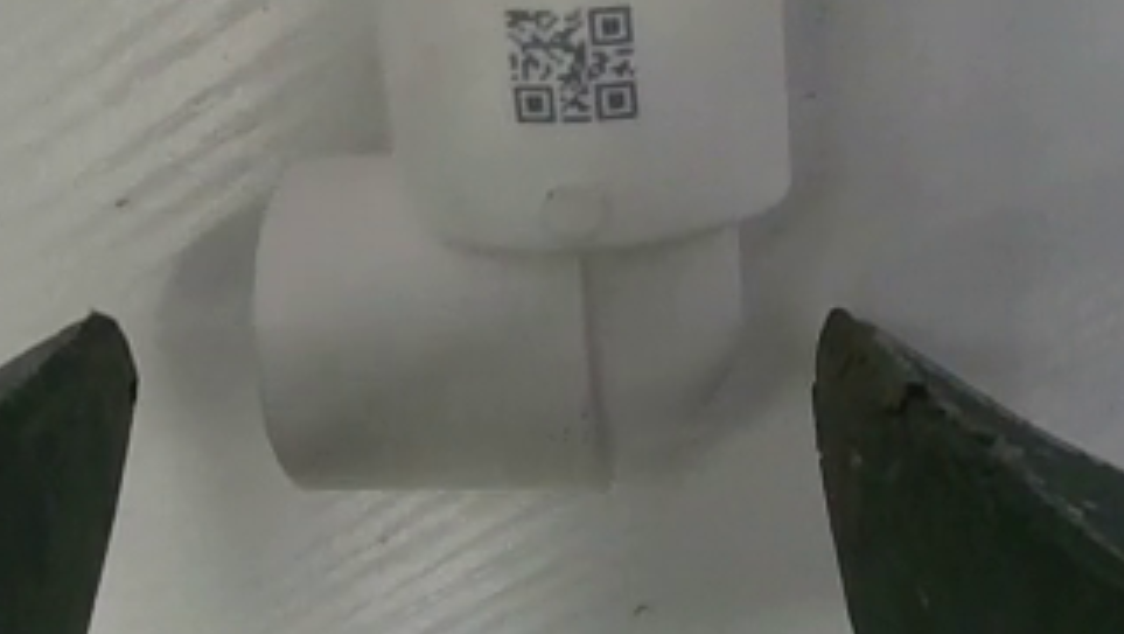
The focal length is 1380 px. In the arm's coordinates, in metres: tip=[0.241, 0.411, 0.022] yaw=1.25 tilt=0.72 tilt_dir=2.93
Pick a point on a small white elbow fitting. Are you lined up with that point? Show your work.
Small white elbow fitting: pixel (495, 299)
Spot straight below the gripper: (473, 355)
Error right in the picture ≈ 0.004 m
Error up in the picture ≈ 0.011 m
Picture right, in the arm's axes = (cos(yaw), sin(yaw)) = (cos(1.25), sin(1.25)) = (0.315, 0.949)
Picture up, in the arm's axes = (-sin(yaw), cos(yaw)) = (-0.949, 0.315)
Move = error right × picture right + error up × picture up = 0.004 × (0.315, 0.949) + 0.011 × (-0.949, 0.315) = (-0.009, 0.007) m
New position = tip + move = (0.241, 0.411) + (-0.009, 0.007) = (0.232, 0.418) m
Distance to move = √((-0.009)² + 0.007²) = 0.011 m
Lined up (within 0.02 m)? 0.011 < 0.02, so yes
